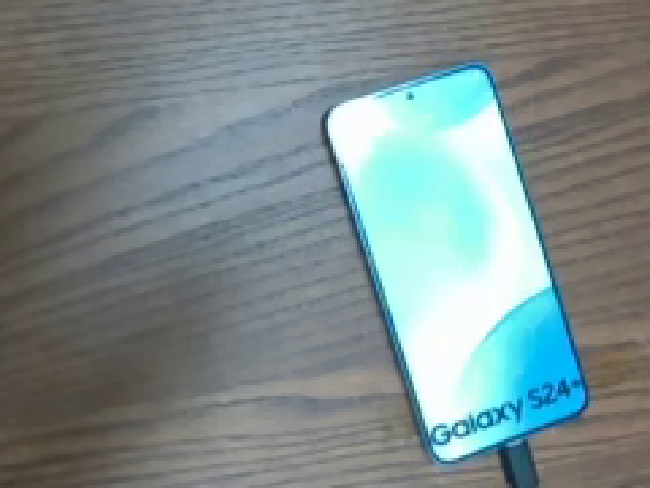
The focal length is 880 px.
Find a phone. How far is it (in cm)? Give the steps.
Location: (421, 139)
Edges: (403, 84), (512, 439)
Size in pixels = √((512 − 403)² + (439 − 84)²) = 371 px
True size ≈ 15.7 cm
Depth = focal length × true size ÷ size in pixels = 880 × 15.7 ÷ 371 = 37.2 cm
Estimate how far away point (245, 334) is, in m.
0.36
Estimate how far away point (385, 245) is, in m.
0.37
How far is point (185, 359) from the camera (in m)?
0.36
